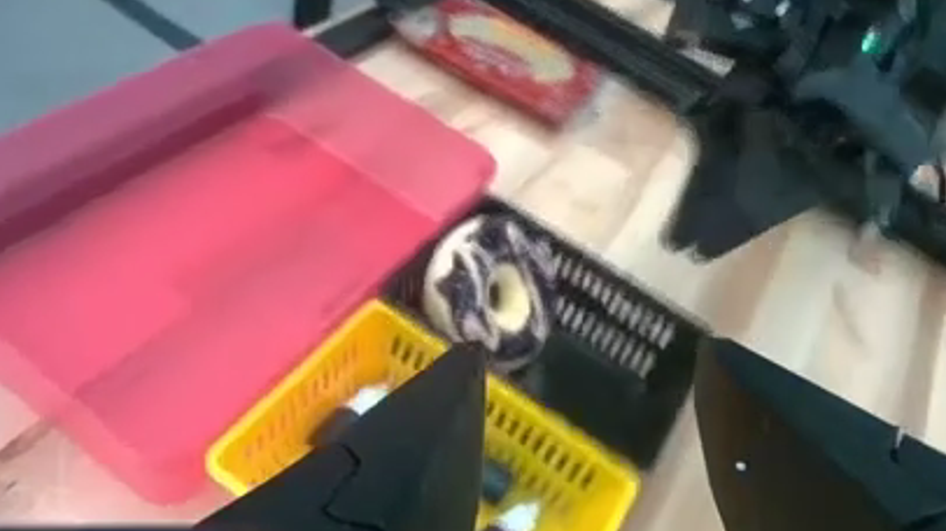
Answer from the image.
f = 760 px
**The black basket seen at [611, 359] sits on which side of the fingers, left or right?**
right

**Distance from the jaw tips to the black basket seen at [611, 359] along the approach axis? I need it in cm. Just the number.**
30.6

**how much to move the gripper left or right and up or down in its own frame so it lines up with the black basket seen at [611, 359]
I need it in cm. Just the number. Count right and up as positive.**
3.6, -16.8

